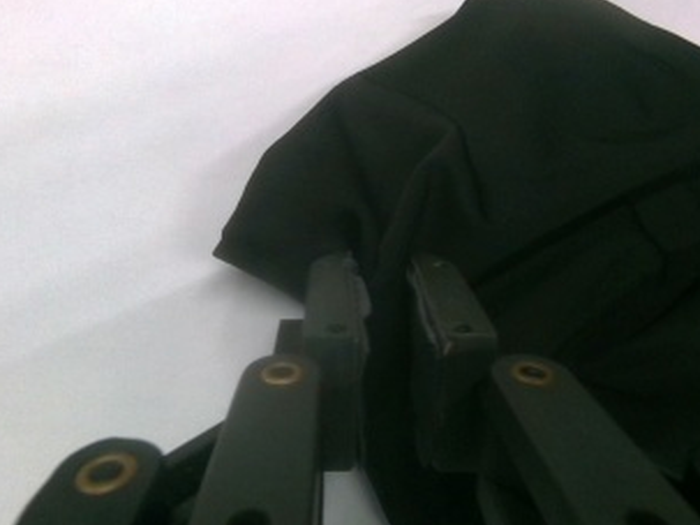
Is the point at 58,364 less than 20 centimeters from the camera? yes
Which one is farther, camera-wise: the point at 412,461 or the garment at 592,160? the garment at 592,160
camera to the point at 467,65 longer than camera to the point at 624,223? yes
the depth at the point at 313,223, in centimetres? 10 centimeters
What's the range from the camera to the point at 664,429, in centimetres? 10 centimeters
